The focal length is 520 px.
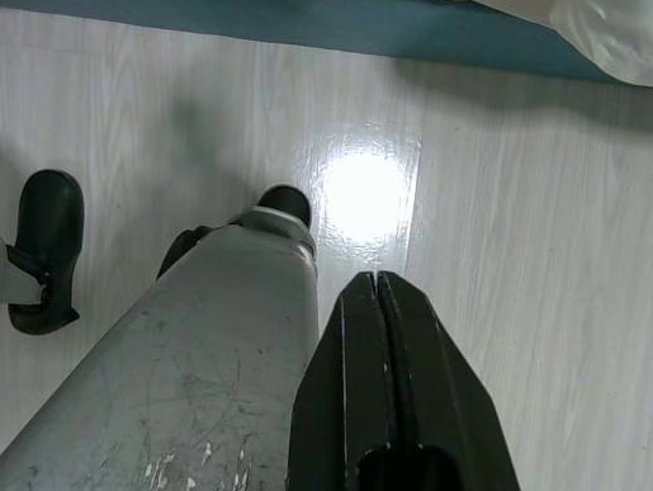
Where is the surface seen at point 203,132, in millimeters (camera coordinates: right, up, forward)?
(-145, 134, 605)

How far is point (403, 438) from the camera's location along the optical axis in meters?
0.070

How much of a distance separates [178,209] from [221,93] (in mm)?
149

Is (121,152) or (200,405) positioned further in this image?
(121,152)

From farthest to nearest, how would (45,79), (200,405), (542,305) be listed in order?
(542,305) > (45,79) > (200,405)

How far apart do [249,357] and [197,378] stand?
1.6 cm

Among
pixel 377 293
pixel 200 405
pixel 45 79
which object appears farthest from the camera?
pixel 45 79

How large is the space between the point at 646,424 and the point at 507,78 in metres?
0.514

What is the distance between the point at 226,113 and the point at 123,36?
14.6 cm

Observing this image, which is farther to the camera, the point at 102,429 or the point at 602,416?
the point at 602,416

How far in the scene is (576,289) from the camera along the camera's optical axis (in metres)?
0.669

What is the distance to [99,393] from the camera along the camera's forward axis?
0.119m

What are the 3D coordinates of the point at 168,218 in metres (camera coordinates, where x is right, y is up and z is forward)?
(-0.191, 0.032, 0.620)

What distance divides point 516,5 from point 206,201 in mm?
398

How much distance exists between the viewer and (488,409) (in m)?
0.075

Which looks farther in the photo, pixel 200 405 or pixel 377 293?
pixel 200 405

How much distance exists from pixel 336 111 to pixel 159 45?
22.0 cm

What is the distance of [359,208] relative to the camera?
0.630 m

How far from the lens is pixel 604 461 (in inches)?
28.20

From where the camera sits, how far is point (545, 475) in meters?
0.714

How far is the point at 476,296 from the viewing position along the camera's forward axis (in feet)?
2.168

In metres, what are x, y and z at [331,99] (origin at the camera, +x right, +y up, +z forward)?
(0.007, 0.175, 0.604)

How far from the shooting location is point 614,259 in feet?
2.181
